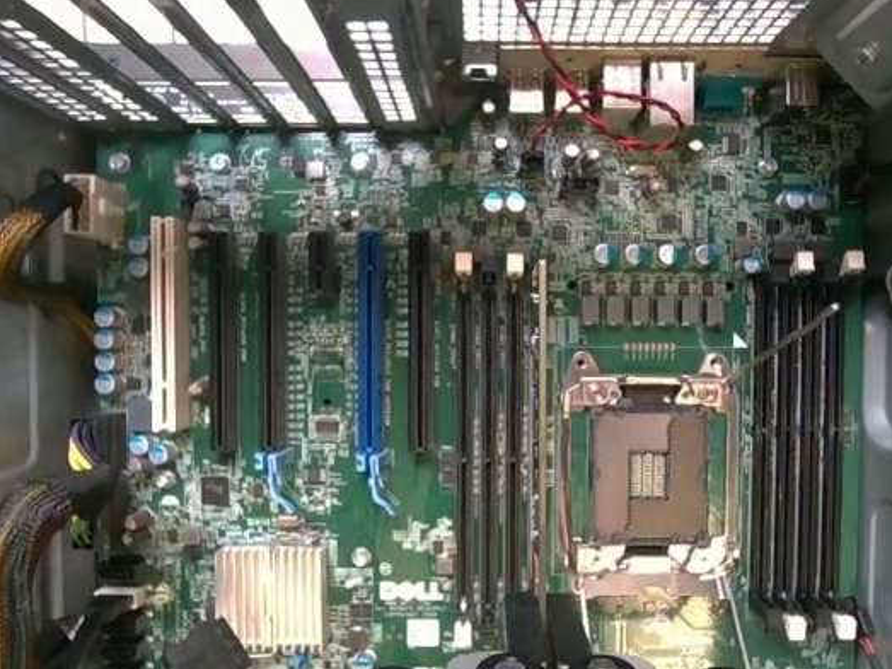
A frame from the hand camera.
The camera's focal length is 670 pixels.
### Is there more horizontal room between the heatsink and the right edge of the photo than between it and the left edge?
Yes.

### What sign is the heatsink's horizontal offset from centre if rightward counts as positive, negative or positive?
Negative.

